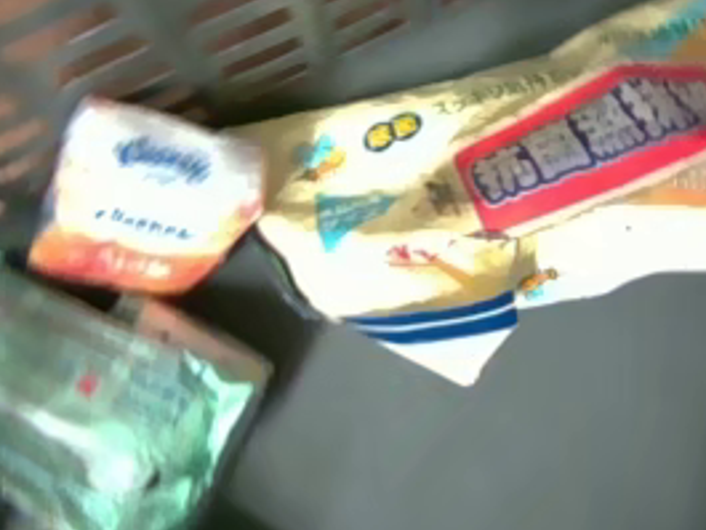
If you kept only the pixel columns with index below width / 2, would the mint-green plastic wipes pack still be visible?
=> yes
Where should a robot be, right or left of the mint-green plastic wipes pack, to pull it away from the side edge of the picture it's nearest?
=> right
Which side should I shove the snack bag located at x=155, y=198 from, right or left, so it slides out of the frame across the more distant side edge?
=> left
